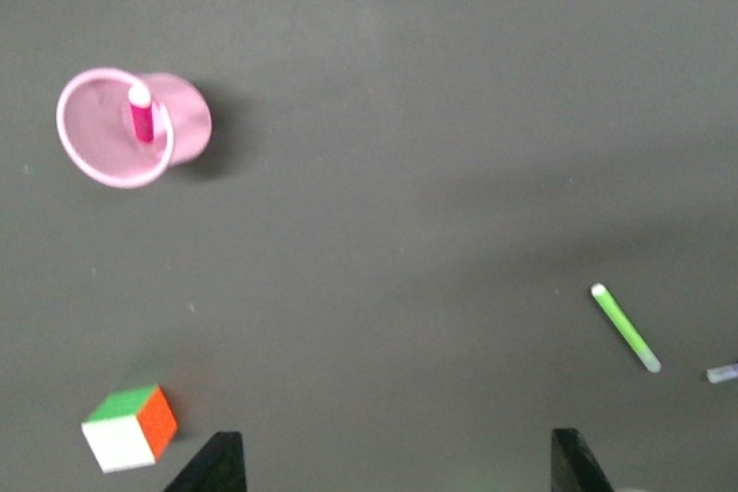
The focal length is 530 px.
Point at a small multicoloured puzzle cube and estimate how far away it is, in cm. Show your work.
Pixel: (129, 429)
Edges: (113, 393), (148, 463)
Span in pixels = √((148 − 113)² + (463 − 393)²) = 78 px
Actual span ≈ 9.2 cm
Distance = focal length × actual span ÷ span in pixels = 530 × 9.2 ÷ 78 = 62.5 cm
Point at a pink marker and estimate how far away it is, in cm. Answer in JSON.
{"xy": [137, 96], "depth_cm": 39.6}
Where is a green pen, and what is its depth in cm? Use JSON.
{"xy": [600, 292], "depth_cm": 58.2}
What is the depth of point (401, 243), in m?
0.561
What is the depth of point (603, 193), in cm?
55.0
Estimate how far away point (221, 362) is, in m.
0.604
